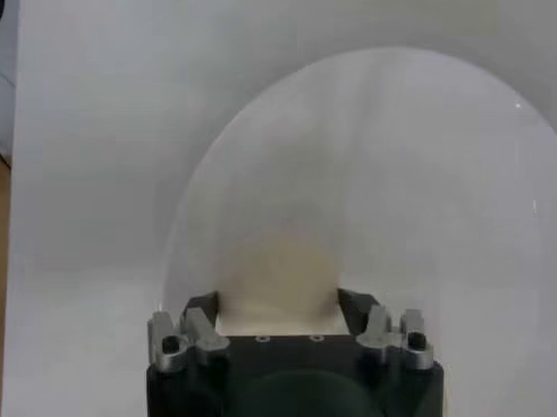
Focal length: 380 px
> Estimate how far from the lens the plate near <408, 170> is.
A. 11.2 centimeters B. 17.2 centimeters C. 26.2 centimeters
C
> Estimate how far from the lens the surface at <466, 28> is.
A. 12.8 centimeters B. 28.0 centimeters
B
> Estimate how far from the lens the surface at <138, 273> is.
A. 41.6 centimeters B. 23.0 centimeters C. 75.1 centimeters D. 135.7 centimeters
B
> Estimate how far from the lens the surface at <504, 66> is.
A. 28.8 centimeters B. 16.7 centimeters
A
> Estimate how far from the lens the surface at <175, 279> is.
A. 9.2 centimeters B. 14.1 centimeters C. 21.6 centimeters
C
